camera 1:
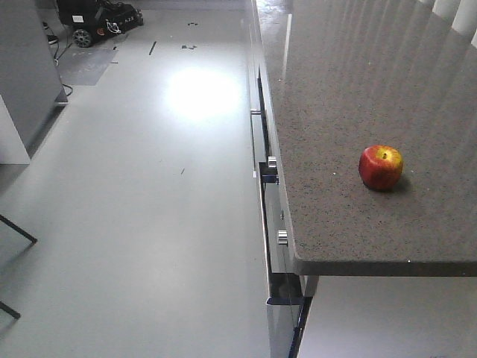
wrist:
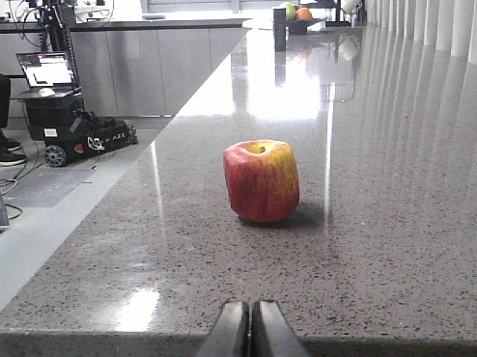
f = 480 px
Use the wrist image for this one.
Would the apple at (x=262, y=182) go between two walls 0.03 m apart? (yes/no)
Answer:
No
